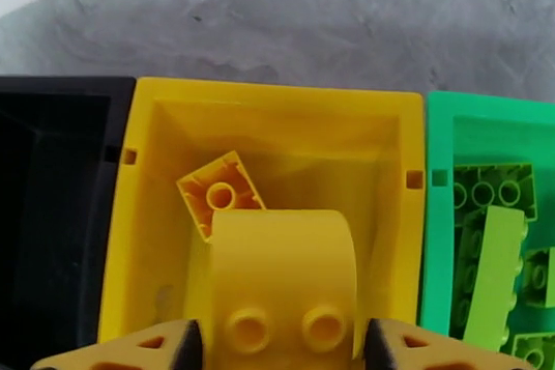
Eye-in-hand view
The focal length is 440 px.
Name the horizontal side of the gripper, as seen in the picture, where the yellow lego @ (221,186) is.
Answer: left
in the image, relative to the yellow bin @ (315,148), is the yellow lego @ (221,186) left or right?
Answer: left
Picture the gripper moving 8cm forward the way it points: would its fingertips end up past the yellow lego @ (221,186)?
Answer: nope
